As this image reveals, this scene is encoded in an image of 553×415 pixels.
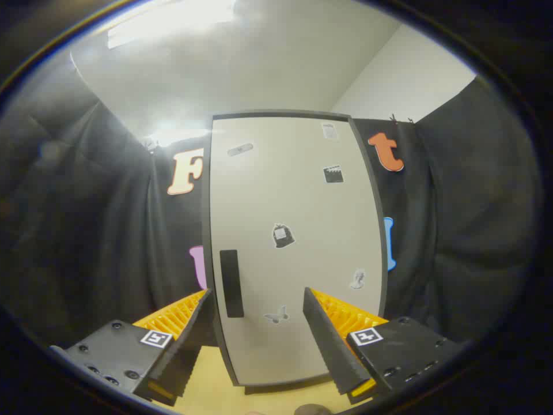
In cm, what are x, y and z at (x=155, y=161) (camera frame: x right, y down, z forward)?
(-77.2, -35.2, 101.1)

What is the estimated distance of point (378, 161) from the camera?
874 millimetres

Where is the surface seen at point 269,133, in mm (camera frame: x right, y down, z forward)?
(-12, -180, 371)

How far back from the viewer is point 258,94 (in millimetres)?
1821

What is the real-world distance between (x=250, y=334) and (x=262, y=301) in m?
0.08

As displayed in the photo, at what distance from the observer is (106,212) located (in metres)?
0.64

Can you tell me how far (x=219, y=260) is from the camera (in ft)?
0.95

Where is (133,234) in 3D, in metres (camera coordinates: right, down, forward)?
(-0.753, 0.155, 0.781)

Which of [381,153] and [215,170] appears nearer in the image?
[215,170]

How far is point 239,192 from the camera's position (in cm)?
32.8

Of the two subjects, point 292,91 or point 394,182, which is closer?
point 394,182

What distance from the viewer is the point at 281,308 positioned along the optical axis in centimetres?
27.6

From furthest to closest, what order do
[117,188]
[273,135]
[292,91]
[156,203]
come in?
1. [292,91]
2. [156,203]
3. [117,188]
4. [273,135]

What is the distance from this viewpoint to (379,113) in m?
1.27

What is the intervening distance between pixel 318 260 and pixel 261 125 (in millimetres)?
332

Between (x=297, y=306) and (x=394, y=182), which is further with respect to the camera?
(x=394, y=182)

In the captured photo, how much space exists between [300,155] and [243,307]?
33.7cm

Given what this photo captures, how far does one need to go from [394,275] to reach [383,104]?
1483mm

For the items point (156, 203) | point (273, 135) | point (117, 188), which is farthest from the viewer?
point (156, 203)

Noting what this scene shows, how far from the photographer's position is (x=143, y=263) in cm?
79.0

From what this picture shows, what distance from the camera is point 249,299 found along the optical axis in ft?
0.90

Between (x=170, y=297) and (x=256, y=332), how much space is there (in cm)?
80.8

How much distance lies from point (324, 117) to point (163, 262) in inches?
40.34
